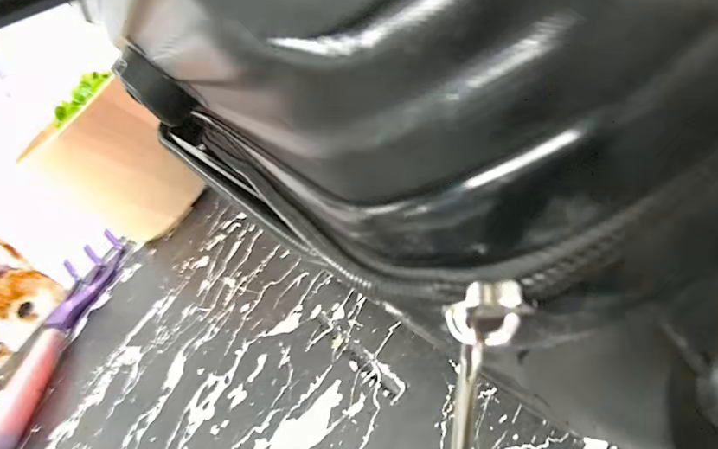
- Need depth of the spot at pixel (16, 368) from the camera.
- ~637 mm
- Need depth of the spot at pixel (92, 131) from the camera.
- ~539 mm
- Need depth of the spot at pixel (233, 291) from the camera.
- ~419 mm
- Need depth of the spot at pixel (248, 340) from the camera.
- ~365 mm
- Need depth of the spot at pixel (316, 403) from the camera.
- ~288 mm
- Need depth of the spot at pixel (229, 336) from the camera.
- ~381 mm
